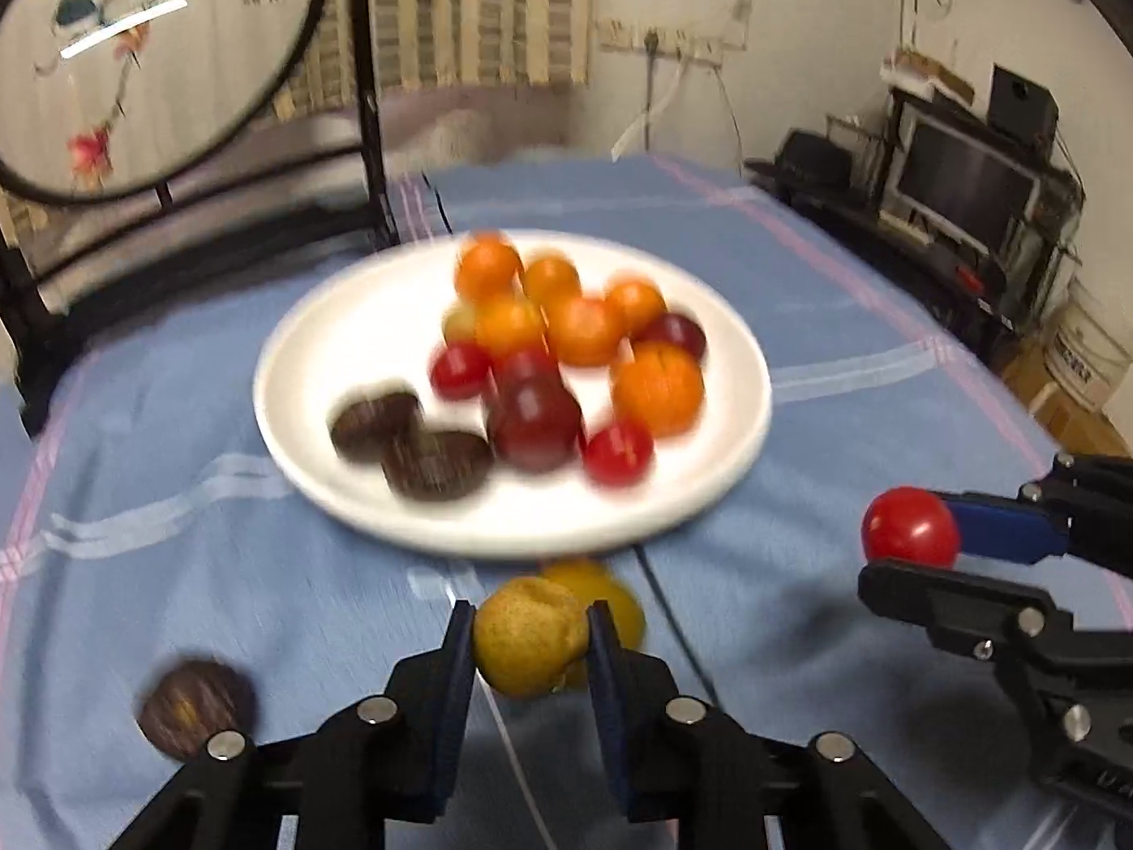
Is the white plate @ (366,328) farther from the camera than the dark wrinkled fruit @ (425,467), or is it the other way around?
Of the pair the white plate @ (366,328) and the dark wrinkled fruit @ (425,467), the one farther out is the white plate.
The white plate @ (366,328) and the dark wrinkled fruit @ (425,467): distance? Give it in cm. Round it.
Going straight from the white plate @ (366,328) to the dark wrinkled fruit @ (425,467) covers 14 centimeters.
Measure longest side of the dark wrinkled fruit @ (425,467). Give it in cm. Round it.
The span of the dark wrinkled fruit @ (425,467) along its longest direction is 4 centimeters.
